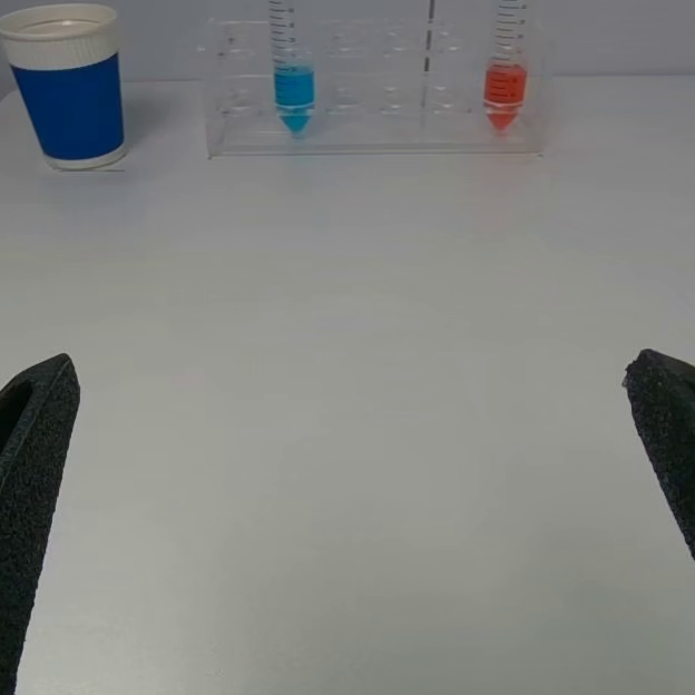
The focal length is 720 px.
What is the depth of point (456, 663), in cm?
22.6
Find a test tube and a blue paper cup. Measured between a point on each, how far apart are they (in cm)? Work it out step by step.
Test tube: pixel (294, 79), depth ≈ 49.8 cm
Blue paper cup: pixel (61, 37), depth ≈ 44.6 cm
Gap in the image plane ≈ 14.5 cm
Depth gap = 49.8 - 44.6 = 5.2 cm
Distance = √(gap in the image plane² + depth gap²) = √(14.5² + 5.2²) = 15.4 cm
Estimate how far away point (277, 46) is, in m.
0.501
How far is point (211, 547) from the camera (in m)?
0.262
